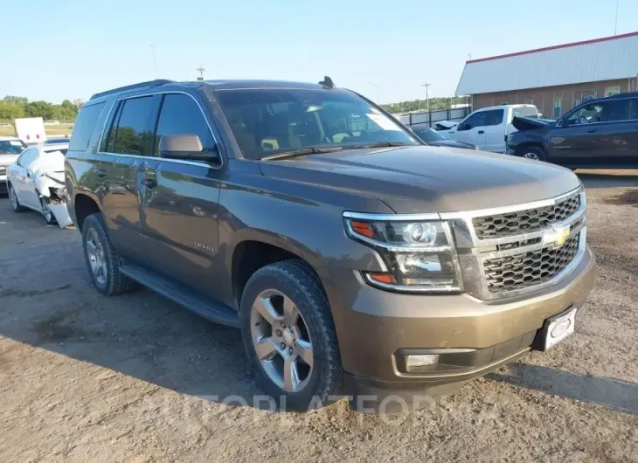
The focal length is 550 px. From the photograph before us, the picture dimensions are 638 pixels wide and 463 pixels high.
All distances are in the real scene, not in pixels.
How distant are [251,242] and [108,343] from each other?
1861mm

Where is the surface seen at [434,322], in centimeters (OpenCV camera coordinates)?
(53, 42, 251)

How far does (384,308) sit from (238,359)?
1.77m

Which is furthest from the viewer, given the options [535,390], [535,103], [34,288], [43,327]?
[535,103]

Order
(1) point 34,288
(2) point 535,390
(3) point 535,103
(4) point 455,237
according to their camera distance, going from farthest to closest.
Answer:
(3) point 535,103, (1) point 34,288, (2) point 535,390, (4) point 455,237

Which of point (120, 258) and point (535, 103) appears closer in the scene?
point (120, 258)

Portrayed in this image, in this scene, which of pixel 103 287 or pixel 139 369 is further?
pixel 103 287

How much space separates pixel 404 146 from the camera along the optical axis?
3.99 meters

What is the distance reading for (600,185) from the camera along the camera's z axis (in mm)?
11797

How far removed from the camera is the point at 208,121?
3730 mm

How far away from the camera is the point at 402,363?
262 centimetres

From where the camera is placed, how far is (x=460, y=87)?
128 feet

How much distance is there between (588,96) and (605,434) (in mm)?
34773

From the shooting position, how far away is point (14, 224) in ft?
34.8

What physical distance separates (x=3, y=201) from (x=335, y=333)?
15033 mm

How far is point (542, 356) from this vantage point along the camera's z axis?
3713 mm

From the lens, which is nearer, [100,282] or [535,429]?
[535,429]

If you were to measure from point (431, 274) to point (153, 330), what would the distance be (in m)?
2.88

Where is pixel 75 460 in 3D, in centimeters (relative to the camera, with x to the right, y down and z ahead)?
(-128, 121, 288)

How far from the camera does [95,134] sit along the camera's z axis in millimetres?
5508

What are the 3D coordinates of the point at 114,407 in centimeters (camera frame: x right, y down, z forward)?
(-127, 109, 339)

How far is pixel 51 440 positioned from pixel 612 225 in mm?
7259

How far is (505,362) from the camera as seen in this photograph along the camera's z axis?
2.77 metres
